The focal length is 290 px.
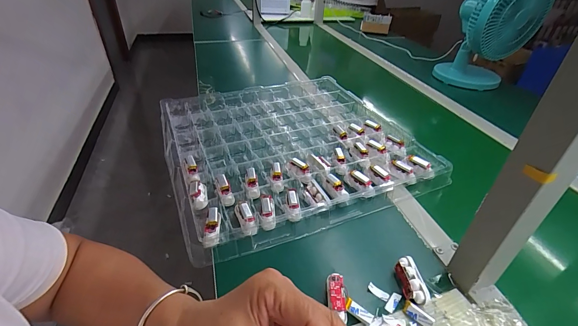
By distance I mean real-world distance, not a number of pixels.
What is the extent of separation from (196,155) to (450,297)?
46.6 cm

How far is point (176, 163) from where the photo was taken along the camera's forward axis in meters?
0.509

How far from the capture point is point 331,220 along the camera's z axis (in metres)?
0.451

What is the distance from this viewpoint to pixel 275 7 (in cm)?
166.5

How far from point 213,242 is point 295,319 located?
0.240m

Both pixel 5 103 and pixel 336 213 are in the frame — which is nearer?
pixel 336 213

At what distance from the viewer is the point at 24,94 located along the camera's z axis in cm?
169.1

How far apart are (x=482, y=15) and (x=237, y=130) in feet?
2.381

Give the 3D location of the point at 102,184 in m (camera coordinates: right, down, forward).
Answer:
(-1.016, 0.118, 1.609)

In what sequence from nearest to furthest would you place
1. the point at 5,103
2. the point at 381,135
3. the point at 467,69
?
the point at 381,135 < the point at 467,69 < the point at 5,103

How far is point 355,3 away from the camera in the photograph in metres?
2.067

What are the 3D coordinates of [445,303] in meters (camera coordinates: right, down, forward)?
(0.190, 0.170, 0.357)

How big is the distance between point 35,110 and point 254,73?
131.4cm

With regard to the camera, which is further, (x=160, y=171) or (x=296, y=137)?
(x=160, y=171)

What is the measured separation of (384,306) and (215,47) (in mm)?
1146

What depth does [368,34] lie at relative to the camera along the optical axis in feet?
4.723

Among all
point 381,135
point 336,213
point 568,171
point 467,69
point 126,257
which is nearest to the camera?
point 568,171

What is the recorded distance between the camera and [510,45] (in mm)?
862

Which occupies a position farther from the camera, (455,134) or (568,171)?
(455,134)

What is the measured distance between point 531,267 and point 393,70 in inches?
27.89

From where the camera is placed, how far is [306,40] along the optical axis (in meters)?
1.797

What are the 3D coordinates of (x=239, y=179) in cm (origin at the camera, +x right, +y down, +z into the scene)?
(-8.7, 2.9, 51.7)

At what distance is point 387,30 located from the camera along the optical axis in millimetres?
1462
